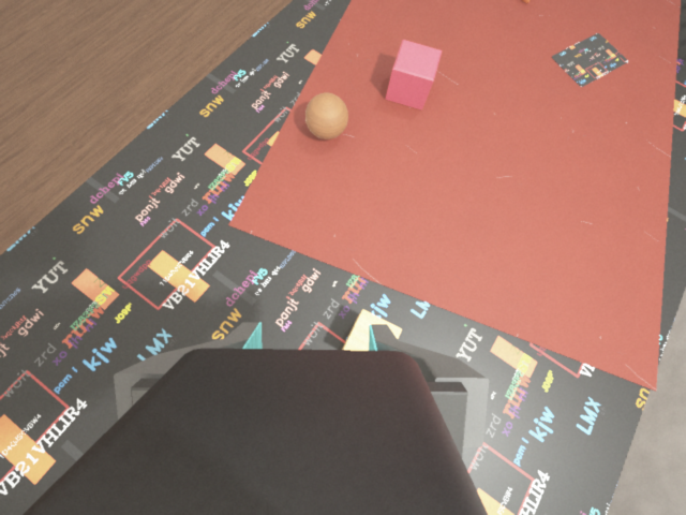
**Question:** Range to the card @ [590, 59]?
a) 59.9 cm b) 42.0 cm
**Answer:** b) 42.0 cm

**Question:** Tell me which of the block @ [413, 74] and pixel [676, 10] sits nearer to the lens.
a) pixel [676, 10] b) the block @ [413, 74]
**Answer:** b) the block @ [413, 74]

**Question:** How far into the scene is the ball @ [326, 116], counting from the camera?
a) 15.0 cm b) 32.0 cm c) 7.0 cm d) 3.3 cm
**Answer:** b) 32.0 cm

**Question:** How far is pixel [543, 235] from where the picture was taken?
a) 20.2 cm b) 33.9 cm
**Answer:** b) 33.9 cm

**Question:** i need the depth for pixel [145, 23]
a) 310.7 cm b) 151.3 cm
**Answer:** b) 151.3 cm

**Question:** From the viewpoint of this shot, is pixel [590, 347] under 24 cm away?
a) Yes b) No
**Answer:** b) No

